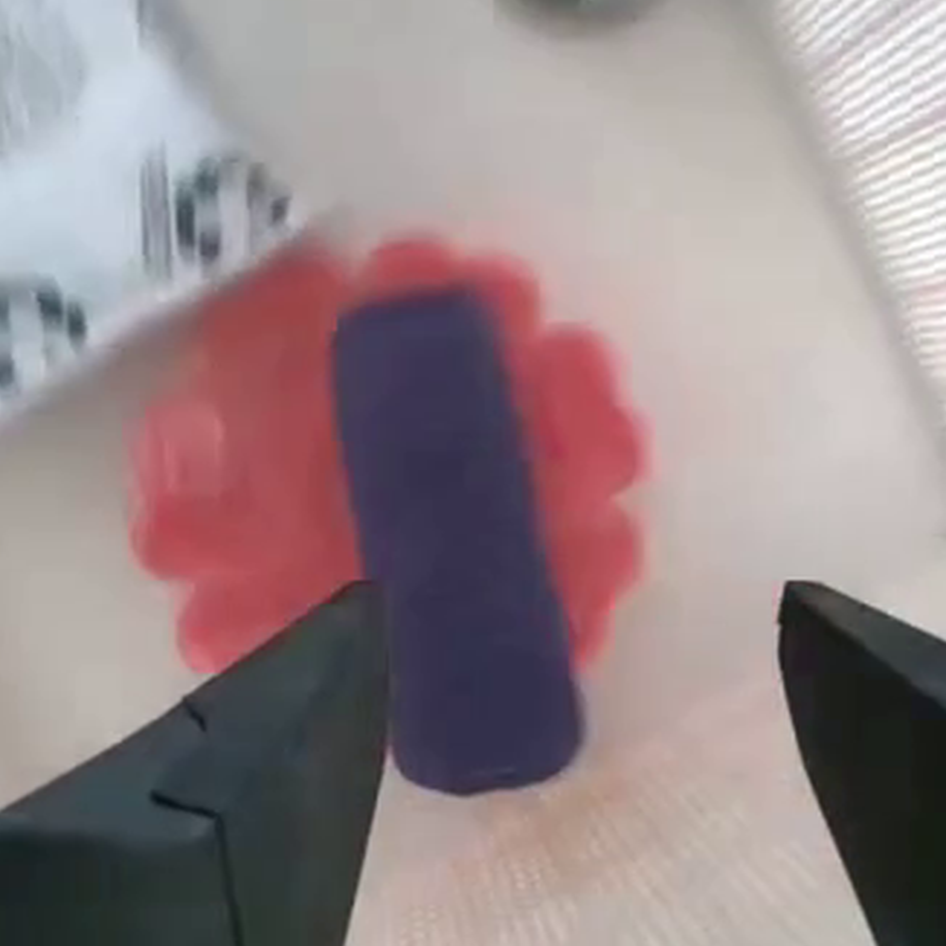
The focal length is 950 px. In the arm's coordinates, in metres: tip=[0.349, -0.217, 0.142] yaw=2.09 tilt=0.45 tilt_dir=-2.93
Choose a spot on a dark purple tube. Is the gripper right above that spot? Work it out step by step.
Dark purple tube: pixel (448, 535)
Where the gripper would land: (490, 566)
Error right in the picture ~ -0.010 m
Error up in the picture ~ 0.007 m
Picture right, in the arm's axes = (cos(yaw), sin(yaw)) = (cos(2.09), sin(2.09)) = (-0.496, 0.868)
Picture up, in the arm's axes = (-sin(yaw), cos(yaw)) = (-0.868, -0.496)
Move = error right * picture right + error up * picture up = -0.010 * (-0.496, 0.868) + 0.007 * (-0.868, -0.496) = (-0.001, -0.012) m
Goal = tip + move = (0.349, -0.217) + (-0.001, -0.012) = (0.348, -0.229) m
Distance to move = sqrt((-0.001)**2 + (-0.012)**2) = 0.012 m
Lined up (within 0.02 m)? 0.012 < 0.02, so yes
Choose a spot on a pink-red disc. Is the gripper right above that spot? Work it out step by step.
Pink-red disc: pixel (216, 483)
Where the gripper would land: (490, 566)
Error right in the picture ~ -0.064 m
Error up in the picture ~ 0.019 m
Picture right, in the arm's axes = (cos(yaw), sin(yaw)) = (cos(2.09), sin(2.09)) = (-0.496, 0.868)
Picture up, in the arm's axes = (-sin(yaw), cos(yaw)) = (-0.868, -0.496)
Move = error right * picture right + error up * picture up = -0.064 * (-0.496, 0.868) + 0.019 * (-0.868, -0.496) = (0.015, -0.065) m
Goal = tip + move = (0.349, -0.217) + (0.015, -0.065) = (0.364, -0.282) m
Distance to move = sqrt(0.015**2 + (-0.065)**2) = 0.067 m
Lined up (within 0.02 m)? 0.067 >= 0.02, so no
